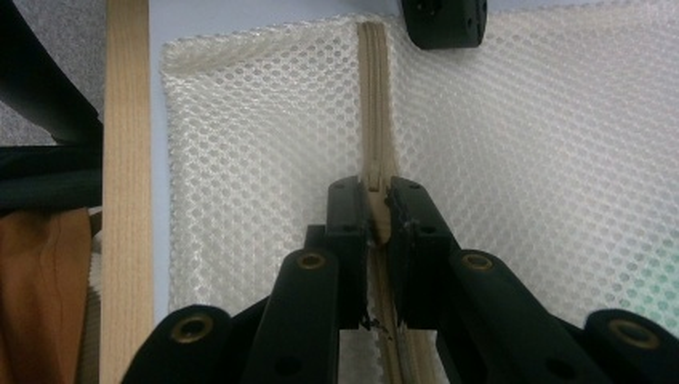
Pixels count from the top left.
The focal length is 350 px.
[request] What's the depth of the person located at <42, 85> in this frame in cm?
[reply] The person located at <42, 85> sits 26.2 centimeters from the camera.
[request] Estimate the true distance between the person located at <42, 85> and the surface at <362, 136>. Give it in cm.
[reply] Measured in 3D, the distance from the person located at <42, 85> to the surface at <362, 136> is 28.6 centimeters.
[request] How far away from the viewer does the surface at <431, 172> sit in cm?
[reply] Seen from the camera, the surface at <431, 172> lies at a depth of 11.7 centimeters.
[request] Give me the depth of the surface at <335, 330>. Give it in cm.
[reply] The surface at <335, 330> appears at a camera distance of 5.6 centimeters.
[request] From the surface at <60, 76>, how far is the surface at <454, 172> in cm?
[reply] A string stretched from the surface at <60, 76> to the surface at <454, 172> would measure 30.2 centimeters.
